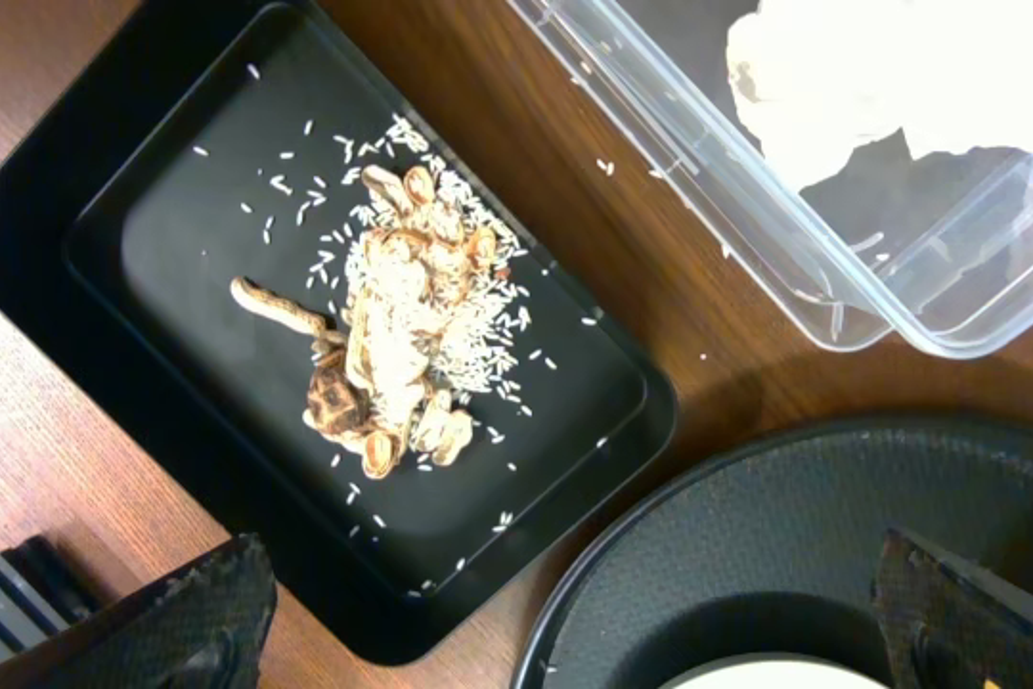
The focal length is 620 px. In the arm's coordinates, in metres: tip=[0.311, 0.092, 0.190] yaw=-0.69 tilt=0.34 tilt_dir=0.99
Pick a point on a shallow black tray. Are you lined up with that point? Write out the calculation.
Shallow black tray: at (111, 236)
Spot straight below the gripper: (594, 370)
Gap right in the picture ≈ -0.229 m
Gap up in the picture ≈ 0.060 m
Picture right, in the arm's axes = (cos(yaw), sin(yaw)) = (cos(-0.69), sin(-0.69)) = (0.771, -0.637)
Picture up, in the arm's axes = (-sin(yaw), cos(yaw)) = (0.637, 0.771)
Move = gap right × picture right + gap up × picture up = -0.229 × (0.771, -0.637) + 0.060 × (0.637, 0.771) = (-0.138, 0.192) m
Target = tip + move = (0.311, 0.092) + (-0.138, 0.192) = (0.173, 0.284) m
Length of the move = √((-0.138)² + 0.192²) = 0.236 m
Lined up (within 0.02 m)? 0.236 ≥ 0.02, so no
